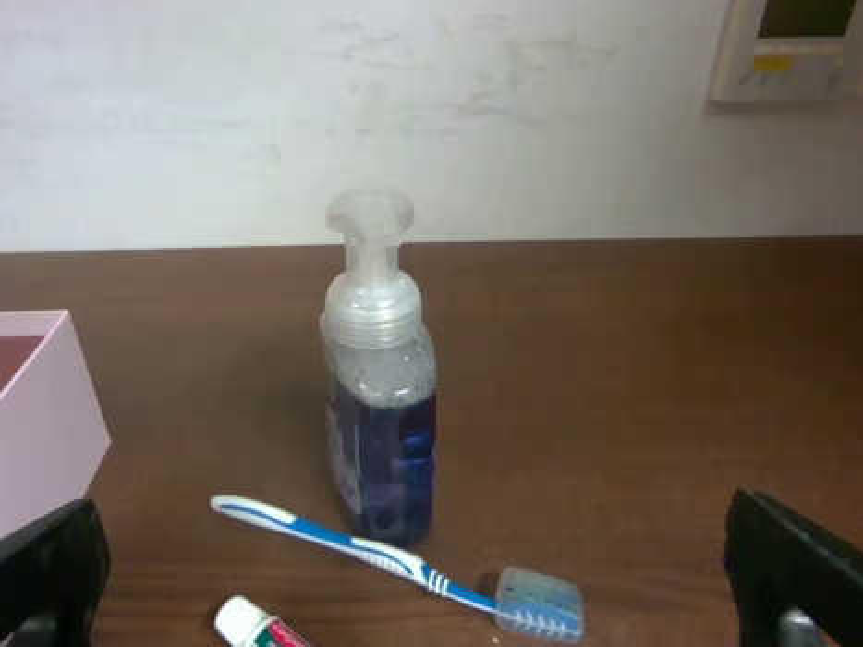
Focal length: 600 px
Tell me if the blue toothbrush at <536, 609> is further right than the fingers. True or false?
True.

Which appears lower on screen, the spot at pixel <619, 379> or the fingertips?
The fingertips.

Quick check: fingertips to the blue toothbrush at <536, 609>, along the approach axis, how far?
About 105 millimeters.

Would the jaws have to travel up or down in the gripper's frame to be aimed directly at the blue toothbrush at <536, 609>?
Down.

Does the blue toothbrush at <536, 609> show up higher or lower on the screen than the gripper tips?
Lower.

